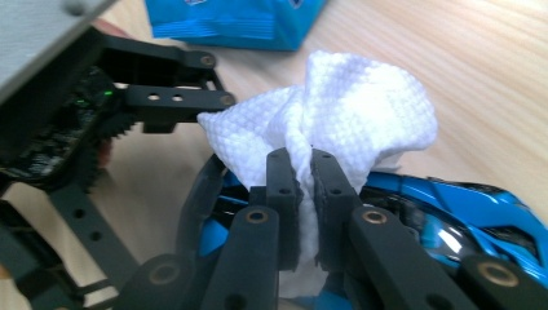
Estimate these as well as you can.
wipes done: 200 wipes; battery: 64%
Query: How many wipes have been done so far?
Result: 200 wipes have been done so far.
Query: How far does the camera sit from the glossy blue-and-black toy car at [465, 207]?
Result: Estimated at 109 mm.
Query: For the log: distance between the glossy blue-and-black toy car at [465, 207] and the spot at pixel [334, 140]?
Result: Straight line: 61 mm.
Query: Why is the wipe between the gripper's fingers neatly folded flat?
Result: The wipe isn't folded flat; it is crumpled.
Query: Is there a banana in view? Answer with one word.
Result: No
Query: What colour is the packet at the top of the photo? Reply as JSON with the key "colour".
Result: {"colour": "blue"}
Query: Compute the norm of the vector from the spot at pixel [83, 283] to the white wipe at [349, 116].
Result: ~171 mm
